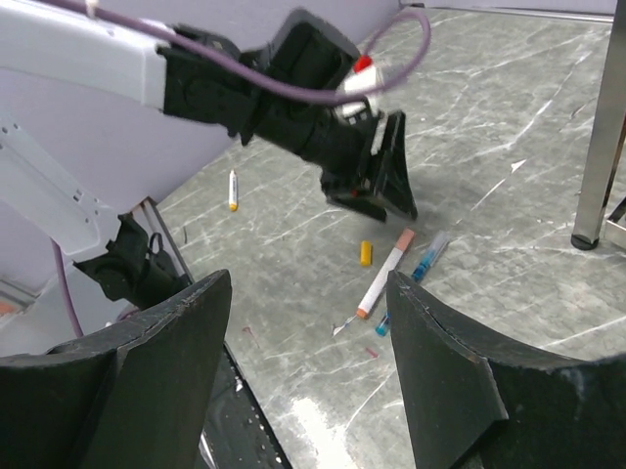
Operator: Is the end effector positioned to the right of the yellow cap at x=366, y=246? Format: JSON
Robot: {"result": false}
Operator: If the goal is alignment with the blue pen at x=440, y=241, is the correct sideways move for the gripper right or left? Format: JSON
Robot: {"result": "right"}
